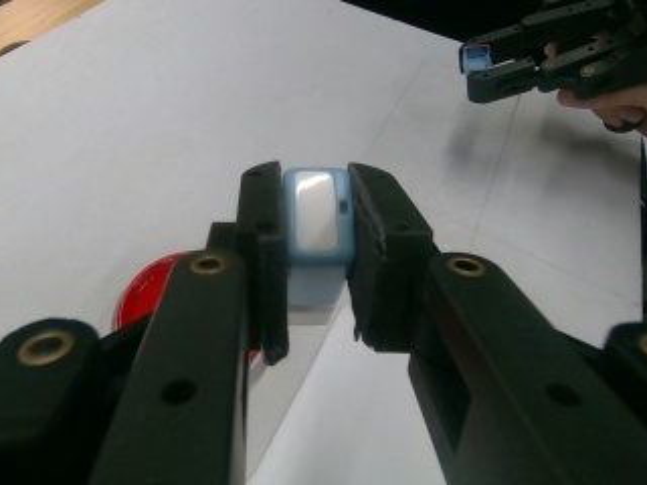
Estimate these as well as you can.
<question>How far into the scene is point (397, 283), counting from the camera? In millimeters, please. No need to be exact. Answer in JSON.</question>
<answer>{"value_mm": 88}</answer>
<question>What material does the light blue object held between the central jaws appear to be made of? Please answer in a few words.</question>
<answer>Apparently plastic.</answer>
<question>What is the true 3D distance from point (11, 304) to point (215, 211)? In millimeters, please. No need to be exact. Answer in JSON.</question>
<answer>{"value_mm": 123}</answer>
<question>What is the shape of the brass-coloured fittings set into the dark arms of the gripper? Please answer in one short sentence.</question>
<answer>The fittings are circular, with a hole in the centre.</answer>
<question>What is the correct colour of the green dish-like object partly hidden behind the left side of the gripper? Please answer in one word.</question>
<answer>Red.</answer>
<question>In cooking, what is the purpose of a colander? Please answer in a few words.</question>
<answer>Draining liquid from food.</answer>
